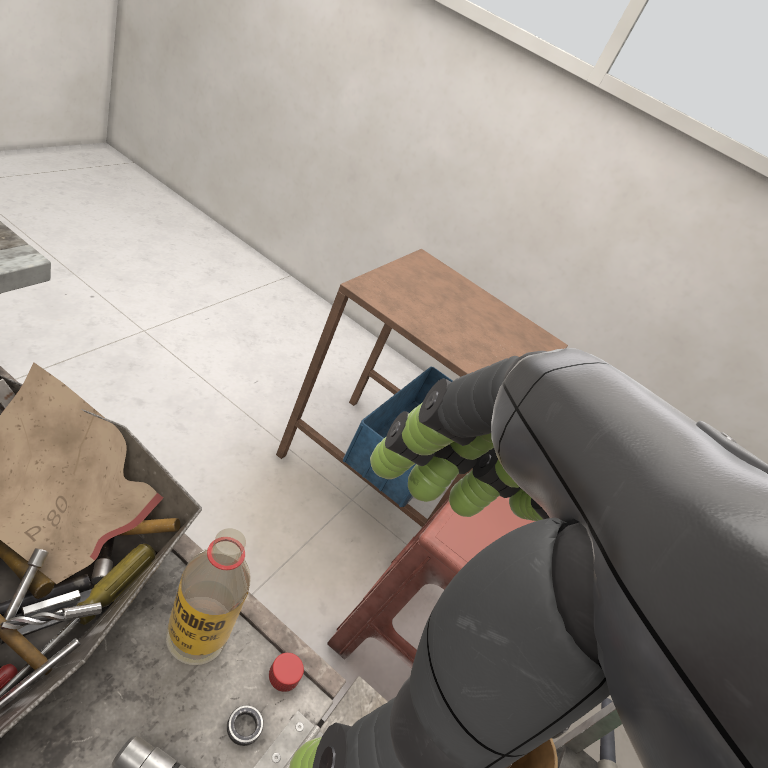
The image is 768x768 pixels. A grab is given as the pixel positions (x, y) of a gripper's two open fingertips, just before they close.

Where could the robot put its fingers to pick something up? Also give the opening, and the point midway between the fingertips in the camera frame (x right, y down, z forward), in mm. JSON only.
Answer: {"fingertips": [[262, 659], [307, 689]], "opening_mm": 51, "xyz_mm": [-93, 272, 562]}

